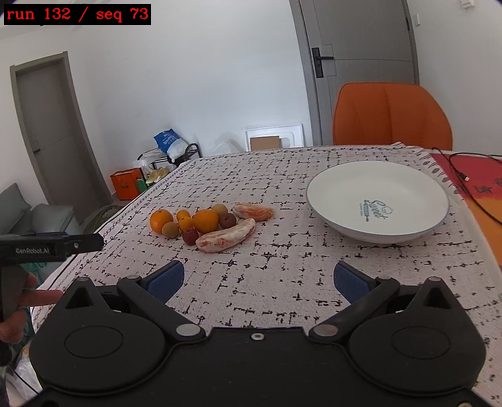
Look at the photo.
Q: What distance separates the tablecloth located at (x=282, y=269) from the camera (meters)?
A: 0.25
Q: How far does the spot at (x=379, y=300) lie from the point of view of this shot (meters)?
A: 0.07
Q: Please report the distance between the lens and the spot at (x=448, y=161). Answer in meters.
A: 0.39
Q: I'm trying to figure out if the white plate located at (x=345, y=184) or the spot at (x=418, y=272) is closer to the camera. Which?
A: spot at (x=418, y=272)
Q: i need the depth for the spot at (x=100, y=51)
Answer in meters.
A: 1.66
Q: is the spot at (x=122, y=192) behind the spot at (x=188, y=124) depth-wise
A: yes
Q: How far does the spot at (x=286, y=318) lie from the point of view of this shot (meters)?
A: 0.20
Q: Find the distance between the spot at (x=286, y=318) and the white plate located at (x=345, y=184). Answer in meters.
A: 0.24
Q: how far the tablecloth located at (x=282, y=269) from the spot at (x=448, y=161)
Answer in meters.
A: 0.46
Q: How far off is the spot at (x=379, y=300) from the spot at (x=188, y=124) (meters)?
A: 2.14
